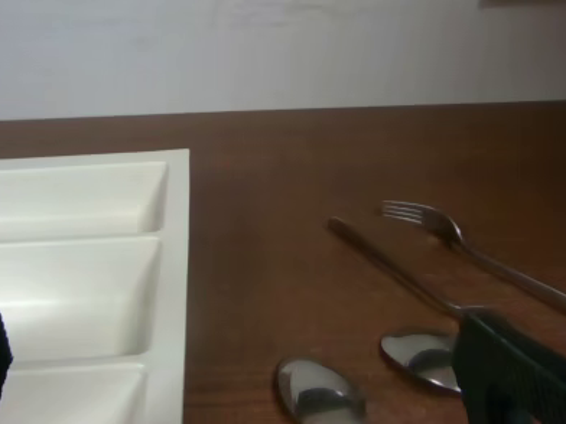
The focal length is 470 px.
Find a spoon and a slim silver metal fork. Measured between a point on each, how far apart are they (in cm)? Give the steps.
Spoon: at (324, 401), depth ≈ 26.3 cm
Slim silver metal fork: at (418, 214), depth ≈ 41.1 cm
Gap in the image plane ≈ 14.5 cm
Depth gap = 41.1 - 26.3 = 14.8 cm
Straight-line distance = sqrt(gap in the image plane^2 + depth gap^2) = sqrt(14.5^2 + 14.8^2) = 20.7 cm
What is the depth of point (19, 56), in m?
0.589
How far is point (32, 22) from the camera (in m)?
0.568
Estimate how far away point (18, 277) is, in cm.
32.5
